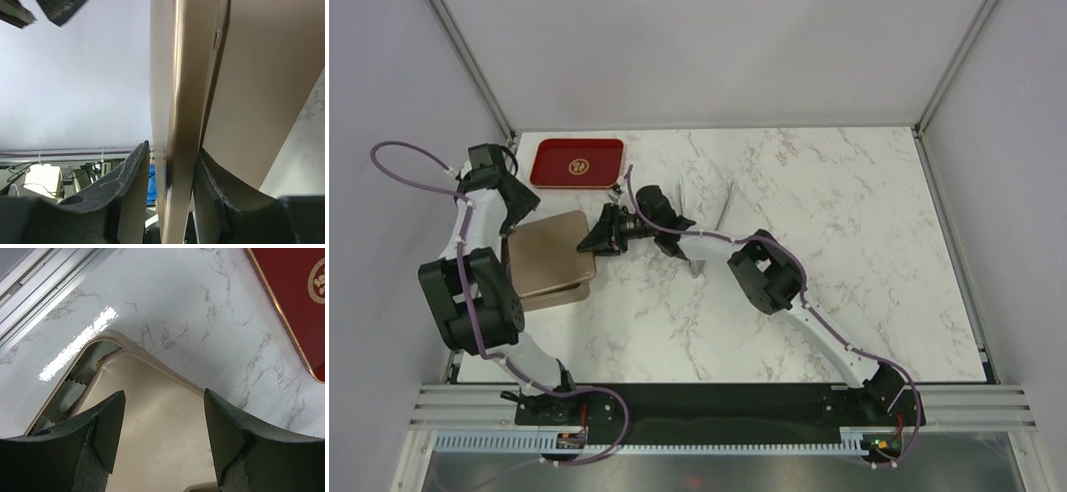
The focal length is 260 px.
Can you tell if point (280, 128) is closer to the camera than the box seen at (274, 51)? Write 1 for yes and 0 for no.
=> 0
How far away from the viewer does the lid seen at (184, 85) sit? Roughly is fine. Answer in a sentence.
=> The picture puts the lid seen at (184, 85) at a depth of 4 inches.
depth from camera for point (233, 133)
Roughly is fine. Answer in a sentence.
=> The depth at point (233, 133) is 6 inches.
